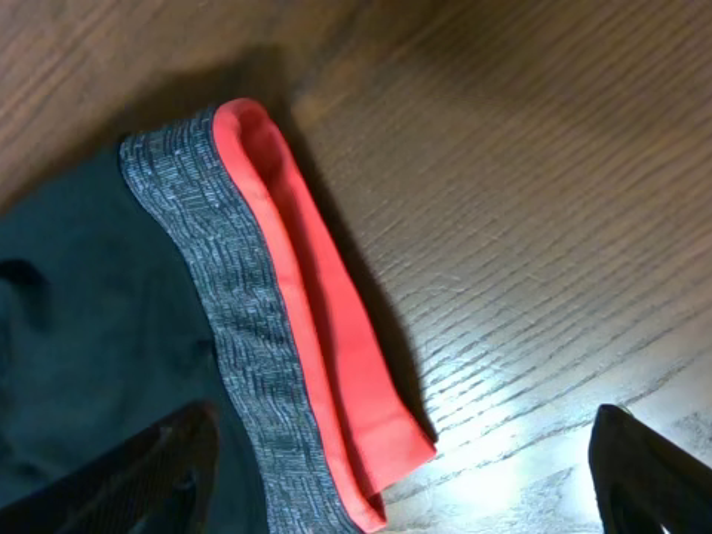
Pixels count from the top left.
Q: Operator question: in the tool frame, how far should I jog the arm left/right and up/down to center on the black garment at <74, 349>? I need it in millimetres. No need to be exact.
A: left: 157, down: 59
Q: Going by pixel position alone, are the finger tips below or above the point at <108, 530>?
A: above
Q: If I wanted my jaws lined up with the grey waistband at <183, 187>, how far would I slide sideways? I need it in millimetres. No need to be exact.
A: left: 84
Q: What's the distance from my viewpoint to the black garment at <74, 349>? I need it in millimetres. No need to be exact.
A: 226
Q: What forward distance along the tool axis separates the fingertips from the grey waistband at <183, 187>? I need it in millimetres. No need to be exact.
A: 105
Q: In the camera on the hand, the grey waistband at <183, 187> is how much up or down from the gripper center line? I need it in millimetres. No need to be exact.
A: up: 22
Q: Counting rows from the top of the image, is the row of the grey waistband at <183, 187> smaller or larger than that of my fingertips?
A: smaller
